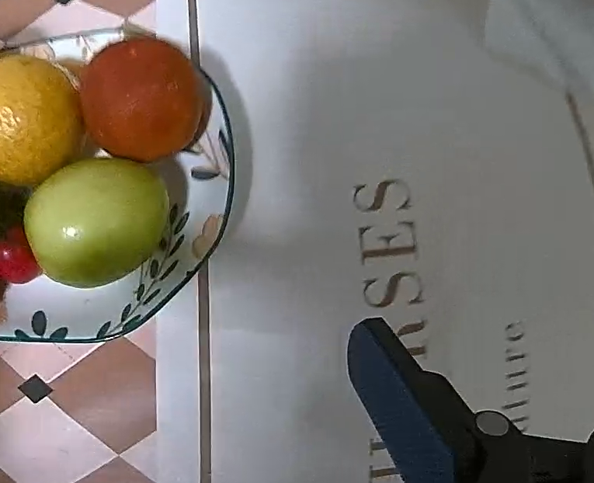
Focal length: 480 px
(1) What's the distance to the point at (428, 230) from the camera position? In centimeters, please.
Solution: 23.1 cm, roughly.
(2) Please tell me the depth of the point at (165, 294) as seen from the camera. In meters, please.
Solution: Somewhere near 0.188 m.
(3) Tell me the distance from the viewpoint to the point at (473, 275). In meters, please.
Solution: Roughly 0.227 m from the viewpoint.
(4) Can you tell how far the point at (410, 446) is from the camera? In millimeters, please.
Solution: Somewhere near 88 mm.
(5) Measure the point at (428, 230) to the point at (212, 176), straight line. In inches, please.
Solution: It's about 4.2 in.
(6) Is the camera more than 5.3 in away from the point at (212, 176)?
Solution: Yes.
